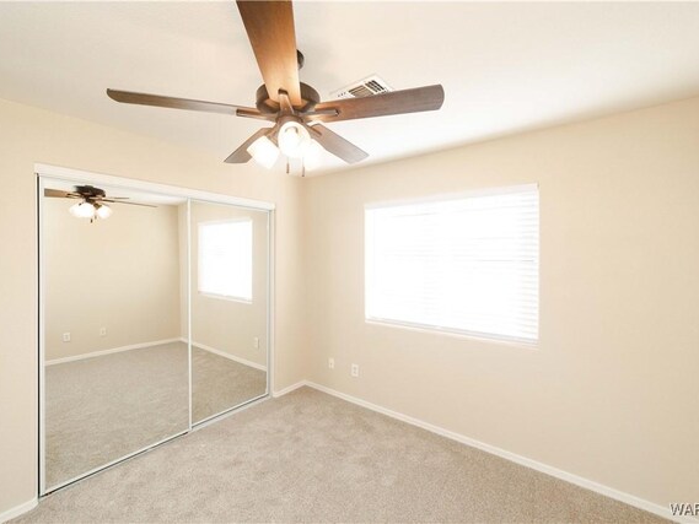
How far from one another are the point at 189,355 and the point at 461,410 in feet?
7.88

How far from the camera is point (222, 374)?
302cm

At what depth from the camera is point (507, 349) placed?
2354 mm

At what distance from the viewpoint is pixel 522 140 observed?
229 centimetres

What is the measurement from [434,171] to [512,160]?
62cm

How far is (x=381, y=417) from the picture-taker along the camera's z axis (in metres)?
2.93

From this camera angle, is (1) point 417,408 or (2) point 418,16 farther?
(1) point 417,408

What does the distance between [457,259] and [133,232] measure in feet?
8.84

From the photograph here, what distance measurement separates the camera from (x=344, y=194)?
3306 mm

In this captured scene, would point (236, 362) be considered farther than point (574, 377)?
Yes

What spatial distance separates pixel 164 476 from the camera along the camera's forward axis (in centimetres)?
210

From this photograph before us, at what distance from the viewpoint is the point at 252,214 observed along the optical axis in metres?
3.20

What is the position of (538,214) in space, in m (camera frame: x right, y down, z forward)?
(1.38, -0.35, 2.25)

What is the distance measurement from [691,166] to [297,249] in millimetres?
3198

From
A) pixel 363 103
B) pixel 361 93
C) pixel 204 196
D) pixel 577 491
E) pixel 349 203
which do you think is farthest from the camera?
pixel 349 203

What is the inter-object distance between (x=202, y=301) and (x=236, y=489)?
1517 millimetres

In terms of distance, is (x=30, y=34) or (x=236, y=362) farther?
(x=236, y=362)

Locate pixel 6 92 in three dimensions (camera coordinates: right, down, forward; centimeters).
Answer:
(-195, -96, 171)

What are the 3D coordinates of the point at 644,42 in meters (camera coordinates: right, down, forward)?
(1.27, -0.95, 1.33)

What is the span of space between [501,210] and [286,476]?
8.27 feet

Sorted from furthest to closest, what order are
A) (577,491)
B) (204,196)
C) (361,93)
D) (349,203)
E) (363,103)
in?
(349,203) > (204,196) > (577,491) > (361,93) > (363,103)

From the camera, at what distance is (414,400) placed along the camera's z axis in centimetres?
282

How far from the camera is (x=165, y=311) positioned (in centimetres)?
266
